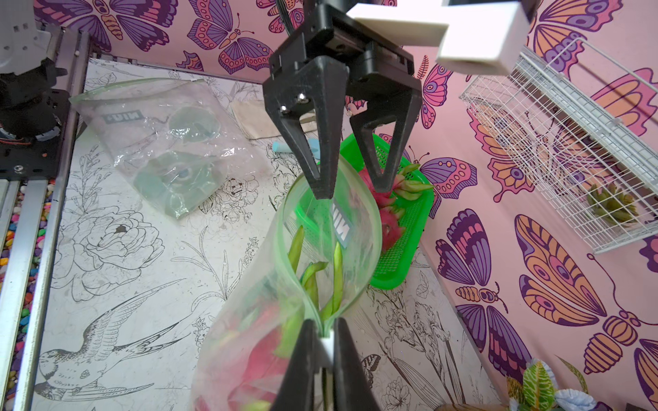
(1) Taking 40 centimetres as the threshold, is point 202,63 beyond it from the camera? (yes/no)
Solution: Yes
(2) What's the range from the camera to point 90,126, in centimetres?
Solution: 44.9
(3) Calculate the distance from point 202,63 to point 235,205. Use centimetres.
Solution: 49.9
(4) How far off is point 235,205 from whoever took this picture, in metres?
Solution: 0.482
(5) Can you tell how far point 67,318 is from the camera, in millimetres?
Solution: 305
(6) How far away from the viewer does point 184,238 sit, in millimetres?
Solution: 411
